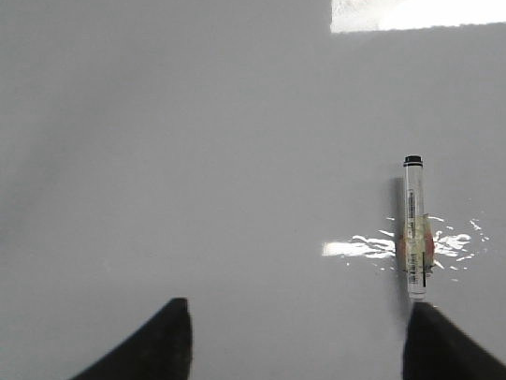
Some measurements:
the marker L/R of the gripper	right
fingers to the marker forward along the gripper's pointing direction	9.5 inches
